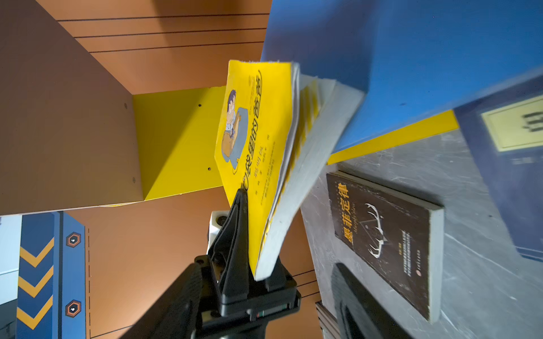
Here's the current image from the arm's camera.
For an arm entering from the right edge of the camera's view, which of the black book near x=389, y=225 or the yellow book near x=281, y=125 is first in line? the black book
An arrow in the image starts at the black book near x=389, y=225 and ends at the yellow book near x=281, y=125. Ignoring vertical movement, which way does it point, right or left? left
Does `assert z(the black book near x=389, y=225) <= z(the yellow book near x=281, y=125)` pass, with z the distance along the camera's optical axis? no
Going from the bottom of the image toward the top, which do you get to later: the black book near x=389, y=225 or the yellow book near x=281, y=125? the yellow book
